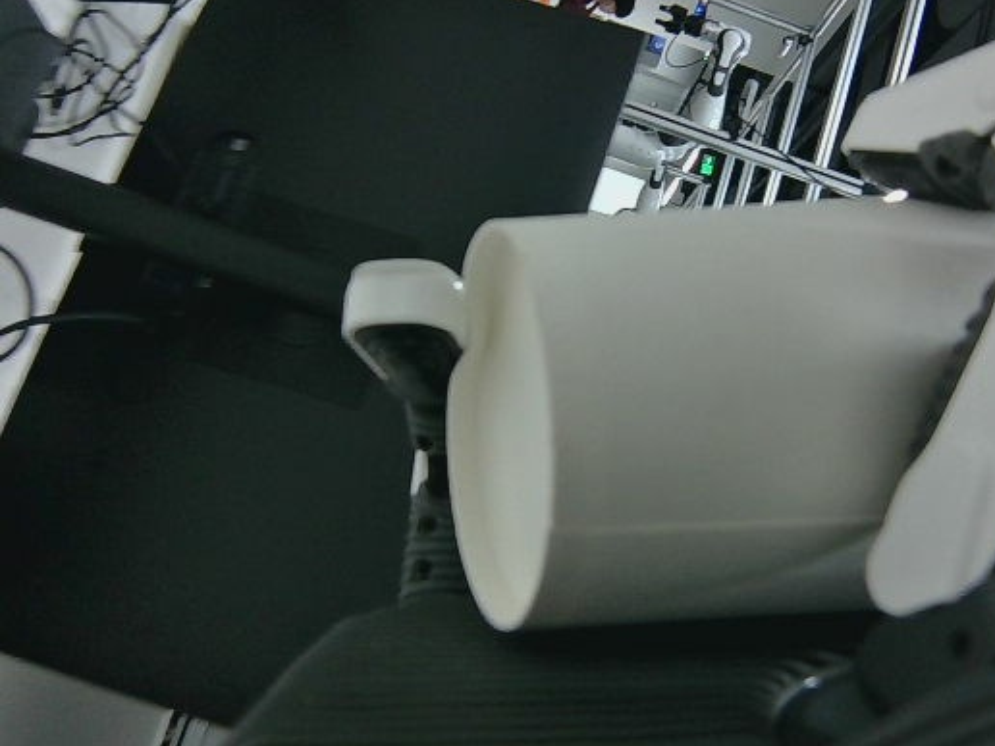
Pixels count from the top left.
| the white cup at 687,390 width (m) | 0.071 |
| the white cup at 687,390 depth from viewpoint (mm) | 110 |
